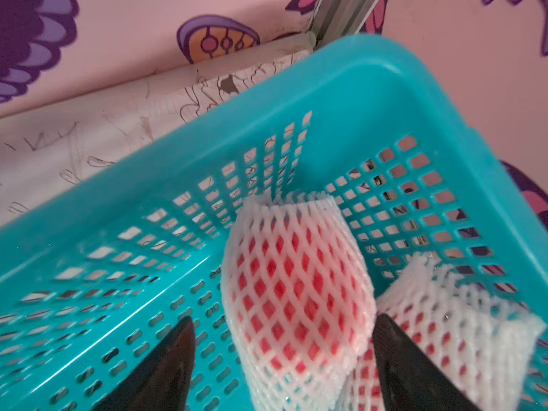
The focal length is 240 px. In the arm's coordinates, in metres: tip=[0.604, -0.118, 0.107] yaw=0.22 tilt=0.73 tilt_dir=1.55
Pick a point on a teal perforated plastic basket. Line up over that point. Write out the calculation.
Teal perforated plastic basket: at (74, 288)
Where the gripper would land: (282, 325)
Error right in the picture ≈ -0.079 m
Error up in the picture ≈ 0.016 m
Picture right, in the arm's axes = (cos(yaw), sin(yaw)) = (cos(0.22), sin(0.22)) = (0.976, 0.218)
Picture up, in the arm's axes = (-sin(yaw), cos(yaw)) = (-0.218, 0.976)
Move = error right * picture right + error up * picture up = -0.079 * (0.976, 0.218) + 0.016 * (-0.218, 0.976) = (-0.081, -0.002) m
Target = tip + move = (0.604, -0.118) + (-0.081, -0.002) = (0.523, -0.120) m
Distance to move = sqrt((-0.081)^2 + (-0.002)^2) = 0.081 m
Lined up before the move (within 0.02 m)? 0.081 >= 0.02, so no
